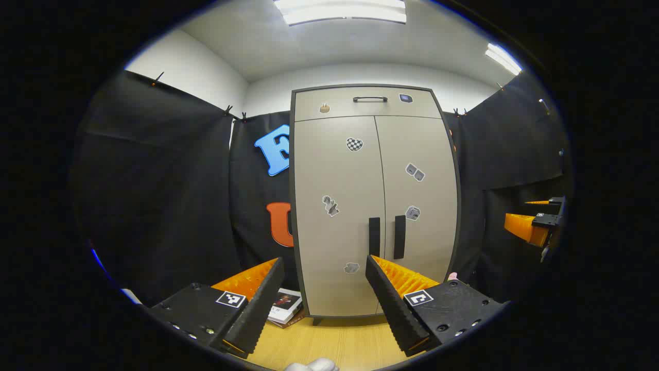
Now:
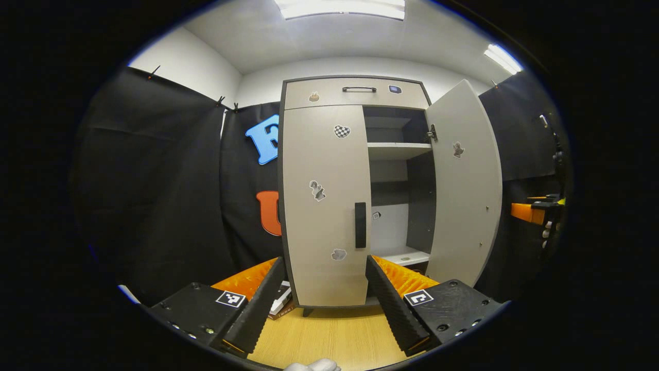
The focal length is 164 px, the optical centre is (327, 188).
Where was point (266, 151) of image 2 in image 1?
[276, 162]
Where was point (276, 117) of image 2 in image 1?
[285, 128]
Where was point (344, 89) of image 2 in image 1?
[354, 100]
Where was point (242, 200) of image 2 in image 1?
[252, 212]
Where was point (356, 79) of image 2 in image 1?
[366, 88]
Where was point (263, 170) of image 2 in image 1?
[273, 181]
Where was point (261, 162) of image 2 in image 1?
[271, 173]
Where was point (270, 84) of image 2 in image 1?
[278, 92]
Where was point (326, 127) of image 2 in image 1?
[338, 140]
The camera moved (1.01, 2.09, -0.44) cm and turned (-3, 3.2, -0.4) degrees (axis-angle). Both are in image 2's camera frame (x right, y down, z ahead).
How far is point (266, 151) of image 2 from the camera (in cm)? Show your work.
Match in image 1: (276, 162)
Lens distortion: too large to triangulate
Estimated depth ≈ 90.1 cm
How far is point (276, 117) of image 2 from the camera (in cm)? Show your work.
Match in image 1: (285, 128)
Lens distortion: too large to triangulate
Estimated depth ≈ 90.2 cm
